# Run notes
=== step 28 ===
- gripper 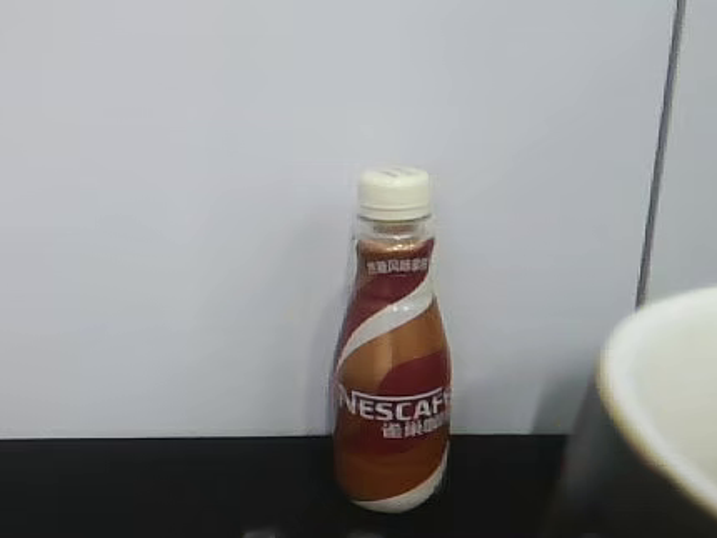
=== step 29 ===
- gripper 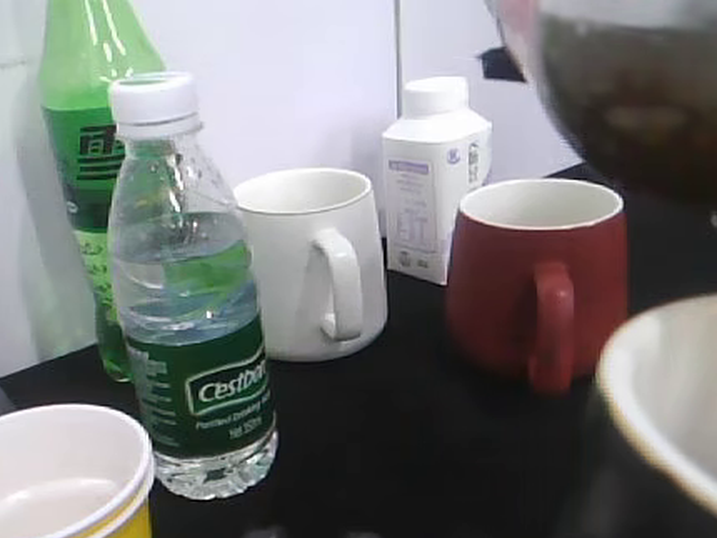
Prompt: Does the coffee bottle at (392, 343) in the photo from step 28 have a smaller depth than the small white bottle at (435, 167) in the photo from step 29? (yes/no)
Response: yes

